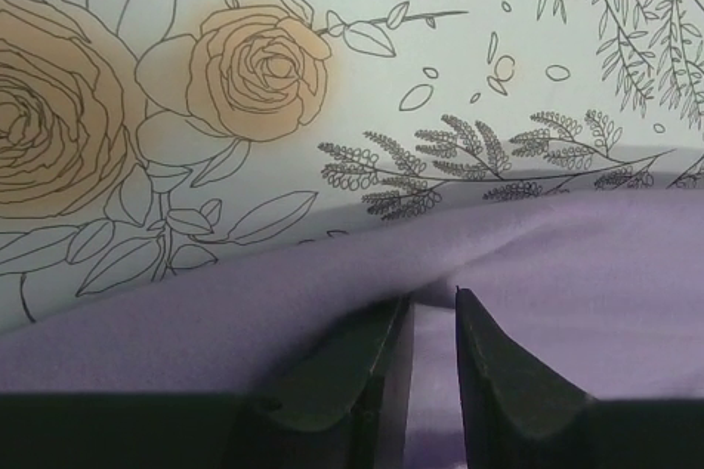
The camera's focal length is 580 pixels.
Along the gripper's pointing direction, the lavender cloth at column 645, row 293 lies ahead of the fingertips by 3cm.
Relative to the jaws, the side-to-side position of the lavender cloth is 7cm right.
